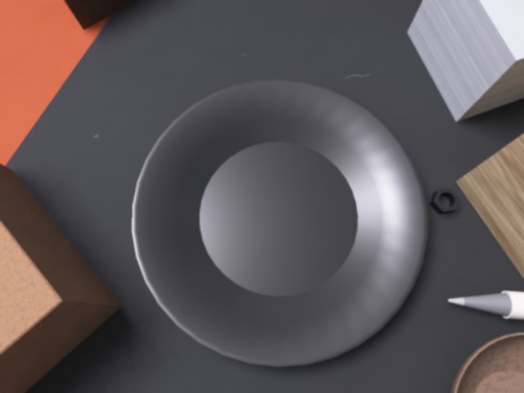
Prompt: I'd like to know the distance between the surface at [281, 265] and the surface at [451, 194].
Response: 0.13 meters.

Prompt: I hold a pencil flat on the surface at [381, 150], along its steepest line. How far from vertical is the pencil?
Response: 65°.

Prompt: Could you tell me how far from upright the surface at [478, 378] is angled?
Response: 58°.

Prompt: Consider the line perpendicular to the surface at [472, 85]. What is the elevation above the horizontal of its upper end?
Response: 0°.

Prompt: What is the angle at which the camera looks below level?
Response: 74°.

